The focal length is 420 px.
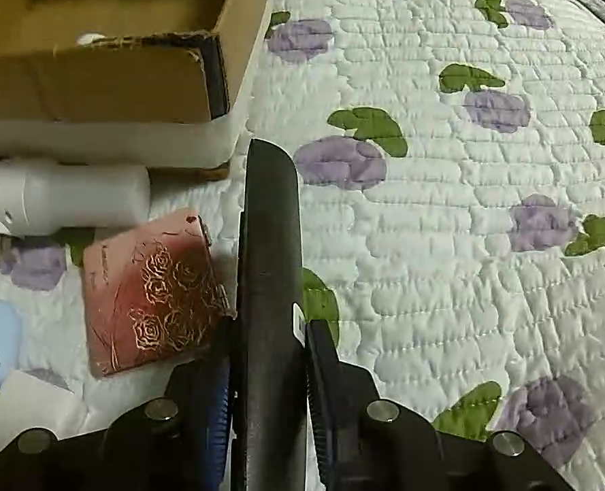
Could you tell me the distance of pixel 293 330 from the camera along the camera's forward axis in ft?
0.343

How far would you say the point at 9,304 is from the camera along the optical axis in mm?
179

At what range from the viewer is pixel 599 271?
0.171 m

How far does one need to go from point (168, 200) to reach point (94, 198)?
42mm

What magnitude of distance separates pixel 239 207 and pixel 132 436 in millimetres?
158

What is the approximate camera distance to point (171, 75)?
0.142 m

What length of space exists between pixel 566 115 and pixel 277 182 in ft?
0.745

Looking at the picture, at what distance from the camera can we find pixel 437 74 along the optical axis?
25.7 cm

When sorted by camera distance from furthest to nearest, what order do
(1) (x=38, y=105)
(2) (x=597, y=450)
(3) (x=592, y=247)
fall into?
(3) (x=592, y=247), (1) (x=38, y=105), (2) (x=597, y=450)

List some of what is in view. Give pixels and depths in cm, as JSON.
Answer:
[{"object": "black remote control", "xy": [268, 281], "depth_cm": 11.2}, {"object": "box", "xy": [54, 84], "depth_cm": 14.2}]

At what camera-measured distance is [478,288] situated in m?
0.188

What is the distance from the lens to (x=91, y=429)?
15.5cm

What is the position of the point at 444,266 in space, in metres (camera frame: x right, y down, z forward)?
(0.068, 0.011, 0.195)

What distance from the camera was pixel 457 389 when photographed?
6.43 inches

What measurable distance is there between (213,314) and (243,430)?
92mm

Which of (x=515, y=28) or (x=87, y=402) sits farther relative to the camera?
(x=515, y=28)

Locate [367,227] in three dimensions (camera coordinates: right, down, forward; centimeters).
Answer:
(3.2, -0.9, 20.5)
